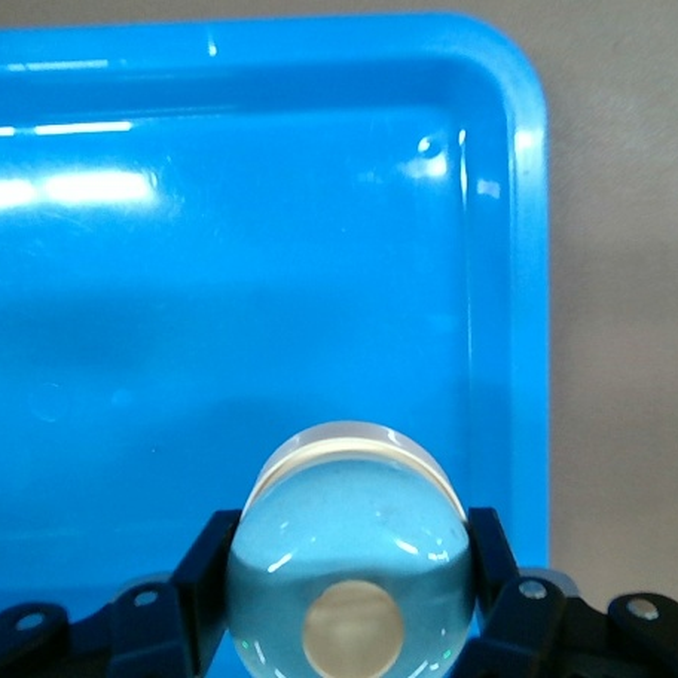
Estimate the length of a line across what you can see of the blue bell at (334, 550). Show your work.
Actual size: about 5.4 cm
Edges: (229, 550), (470, 550)
Size in pixels = 470 - 229 = 241 px
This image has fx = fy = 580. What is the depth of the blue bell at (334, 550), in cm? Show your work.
Distance = focal length * actual size / size in pixels = 580 * 5.4 / 241 = 13.0 cm
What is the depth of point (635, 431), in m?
0.242
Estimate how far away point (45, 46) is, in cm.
17.9
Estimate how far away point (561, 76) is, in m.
0.218
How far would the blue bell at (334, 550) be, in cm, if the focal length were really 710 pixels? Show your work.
Distance = focal length * actual size / size in pixels = 710 * 5.4 / 241 = 15.9 cm
